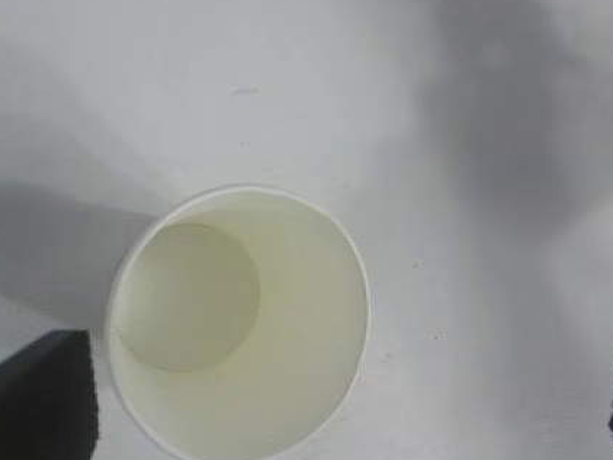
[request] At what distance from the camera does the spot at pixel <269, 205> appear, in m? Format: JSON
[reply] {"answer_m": 0.209}
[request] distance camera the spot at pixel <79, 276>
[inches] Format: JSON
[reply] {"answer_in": 9.5}
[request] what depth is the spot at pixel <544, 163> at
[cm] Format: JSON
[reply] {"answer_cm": 30.2}
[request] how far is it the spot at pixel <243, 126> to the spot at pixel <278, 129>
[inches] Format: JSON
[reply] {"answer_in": 0.5}
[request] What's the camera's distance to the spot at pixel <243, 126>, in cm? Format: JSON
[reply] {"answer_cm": 26.1}
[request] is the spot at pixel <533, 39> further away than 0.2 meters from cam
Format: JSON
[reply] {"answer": true}
